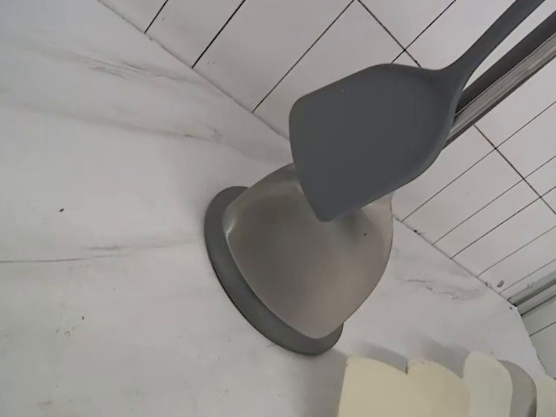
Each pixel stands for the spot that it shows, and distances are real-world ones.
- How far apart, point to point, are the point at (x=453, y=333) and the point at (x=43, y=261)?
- 47.3 cm
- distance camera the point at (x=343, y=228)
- 33.1 cm
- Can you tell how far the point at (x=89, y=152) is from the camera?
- 32.4 cm
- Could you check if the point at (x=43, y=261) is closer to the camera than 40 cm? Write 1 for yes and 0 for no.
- 1
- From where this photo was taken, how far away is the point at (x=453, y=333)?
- 59.1 cm
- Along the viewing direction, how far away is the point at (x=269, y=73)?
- 54.6 cm
